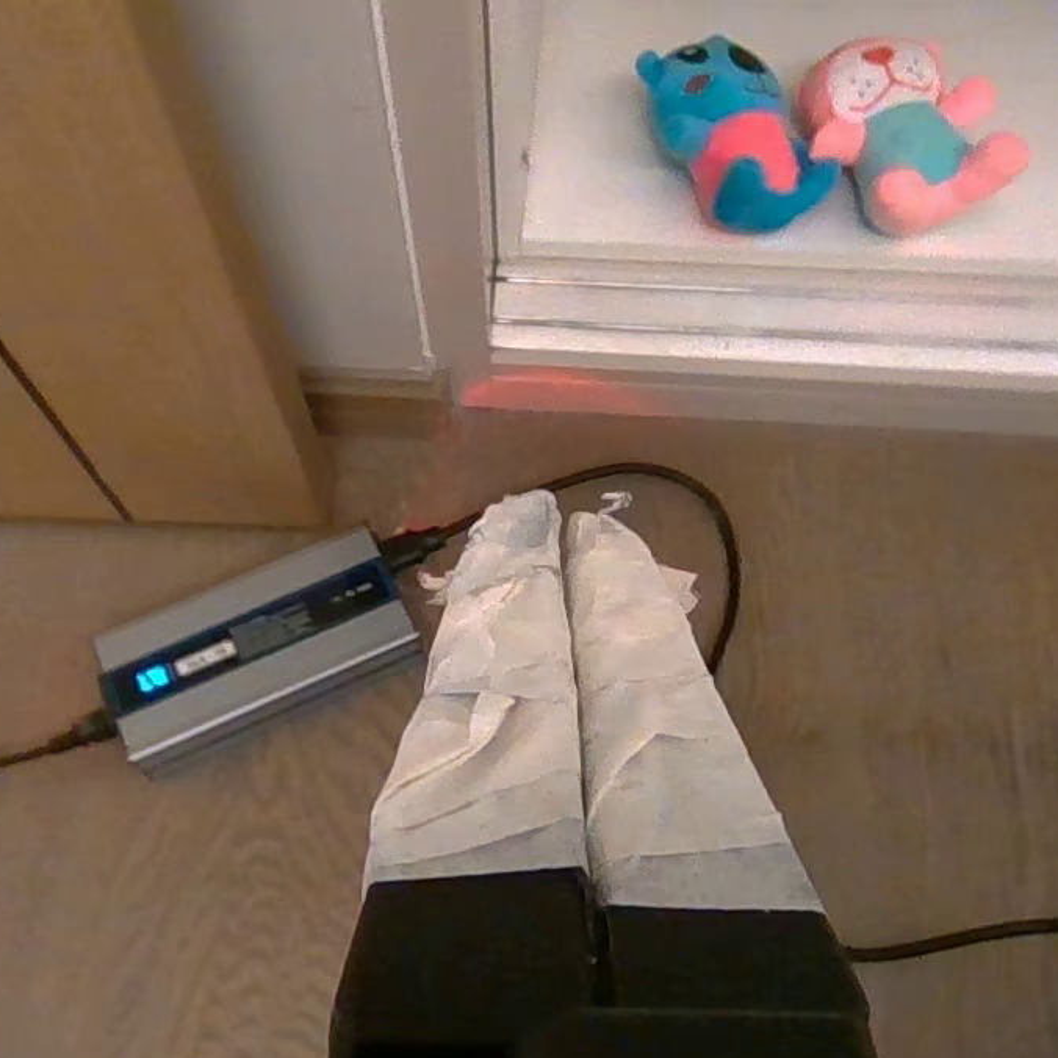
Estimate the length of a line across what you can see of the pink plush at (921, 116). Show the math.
Actual span ≈ 11.8 cm
Opposite edges: (844, 162), (986, 80)
Span in pixels = √((986 - 844)² + (162 - 80)²) = 164 px
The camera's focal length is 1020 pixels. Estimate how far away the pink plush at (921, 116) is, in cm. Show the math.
Distance from the camera = focal length × actual span / span in pixels = 1020 × 11.8 / 164 = 73.4 cm
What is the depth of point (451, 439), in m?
0.818
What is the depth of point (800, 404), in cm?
79.0
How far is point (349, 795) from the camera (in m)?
0.702
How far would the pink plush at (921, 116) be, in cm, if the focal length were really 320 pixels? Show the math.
Distance from the camera = focal length × actual span / span in pixels = 320 × 11.8 / 164 = 23.0 cm
